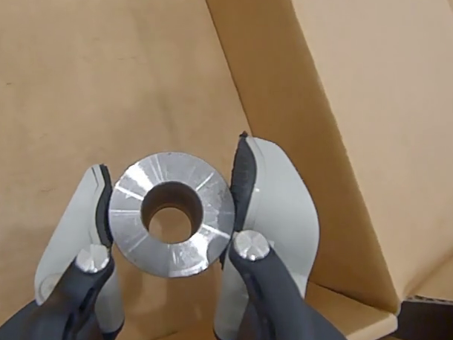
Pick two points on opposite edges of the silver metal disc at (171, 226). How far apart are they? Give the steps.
True size ≈ 3.8 cm
Edges: (171, 152), (171, 277)
Size in the image = 277 − 152 = 125 px
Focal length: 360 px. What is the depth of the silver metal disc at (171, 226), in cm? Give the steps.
Distance from the camera = focal length × true size / size in the image = 360 × 3.8 / 125 = 10.9 cm
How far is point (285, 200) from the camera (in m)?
0.100
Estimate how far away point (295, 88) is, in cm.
15.3
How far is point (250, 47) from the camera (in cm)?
17.9
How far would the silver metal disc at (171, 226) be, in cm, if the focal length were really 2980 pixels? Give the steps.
Distance from the camera = focal length × true size / size in the image = 2980 × 3.8 / 125 = 90.6 cm
